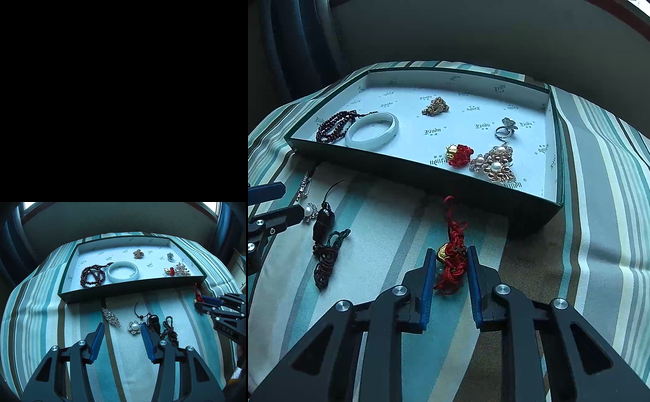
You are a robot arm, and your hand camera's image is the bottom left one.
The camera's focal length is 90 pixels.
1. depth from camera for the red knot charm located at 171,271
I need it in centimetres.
19.5 cm
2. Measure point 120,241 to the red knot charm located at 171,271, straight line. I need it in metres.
0.191 m
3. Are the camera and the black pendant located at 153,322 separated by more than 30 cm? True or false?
false
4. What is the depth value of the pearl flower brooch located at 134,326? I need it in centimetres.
13.6 cm
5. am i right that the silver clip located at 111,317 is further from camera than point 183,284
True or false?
false
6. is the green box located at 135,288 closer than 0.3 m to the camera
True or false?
true
